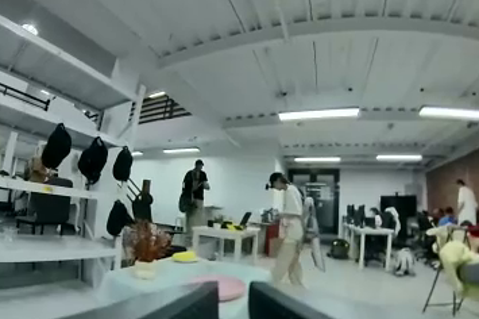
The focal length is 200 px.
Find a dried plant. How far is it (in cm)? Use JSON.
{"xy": [149, 243], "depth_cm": 84.9}
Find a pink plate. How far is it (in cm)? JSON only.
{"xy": [232, 289], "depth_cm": 76.0}
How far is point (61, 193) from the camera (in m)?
1.080
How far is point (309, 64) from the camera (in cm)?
252.2
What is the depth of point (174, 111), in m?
4.956
